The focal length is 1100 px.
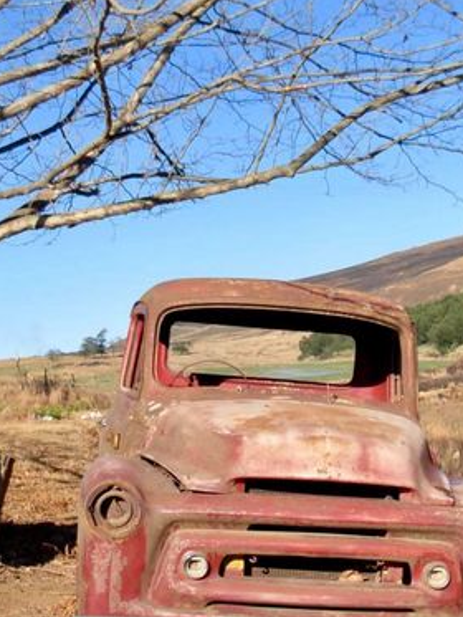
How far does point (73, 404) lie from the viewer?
73.5 feet

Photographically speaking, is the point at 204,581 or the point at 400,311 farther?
the point at 400,311

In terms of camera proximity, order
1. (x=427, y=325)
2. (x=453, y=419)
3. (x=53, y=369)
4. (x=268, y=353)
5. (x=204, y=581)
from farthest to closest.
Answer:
(x=427, y=325)
(x=53, y=369)
(x=453, y=419)
(x=268, y=353)
(x=204, y=581)

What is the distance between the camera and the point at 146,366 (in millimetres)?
5651

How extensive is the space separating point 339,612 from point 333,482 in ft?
1.74

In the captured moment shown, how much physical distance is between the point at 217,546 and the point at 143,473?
51cm

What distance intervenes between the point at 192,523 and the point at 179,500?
0.36ft

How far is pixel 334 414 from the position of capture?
197 inches

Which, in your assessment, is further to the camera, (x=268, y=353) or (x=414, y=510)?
(x=268, y=353)

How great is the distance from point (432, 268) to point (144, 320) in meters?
71.3

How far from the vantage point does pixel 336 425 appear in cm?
480

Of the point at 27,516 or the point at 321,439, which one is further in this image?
the point at 27,516

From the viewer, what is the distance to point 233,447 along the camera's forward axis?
4635 mm

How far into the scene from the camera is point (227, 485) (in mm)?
4549

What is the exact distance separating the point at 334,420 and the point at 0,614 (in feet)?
6.73

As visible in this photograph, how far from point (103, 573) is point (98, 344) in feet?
95.6

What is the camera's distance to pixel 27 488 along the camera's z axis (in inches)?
443

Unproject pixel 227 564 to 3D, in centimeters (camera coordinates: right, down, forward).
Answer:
(-2, 103, 439)

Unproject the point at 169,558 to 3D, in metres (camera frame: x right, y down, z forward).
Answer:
(-0.24, 0.98, 4.32)

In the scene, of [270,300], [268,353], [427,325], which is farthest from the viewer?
[427,325]

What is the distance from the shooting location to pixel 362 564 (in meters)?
4.54

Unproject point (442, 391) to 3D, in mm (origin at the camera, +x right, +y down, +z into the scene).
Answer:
(5304, 2082, 27781)

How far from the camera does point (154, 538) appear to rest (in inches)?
171
